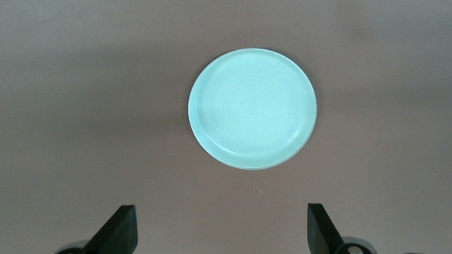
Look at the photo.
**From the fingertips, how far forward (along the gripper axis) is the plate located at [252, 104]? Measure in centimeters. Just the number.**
26.9

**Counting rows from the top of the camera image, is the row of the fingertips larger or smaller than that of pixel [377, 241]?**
smaller

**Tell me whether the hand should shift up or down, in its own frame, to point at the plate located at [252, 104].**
up

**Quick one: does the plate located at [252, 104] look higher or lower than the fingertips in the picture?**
higher

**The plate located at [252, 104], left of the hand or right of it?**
right

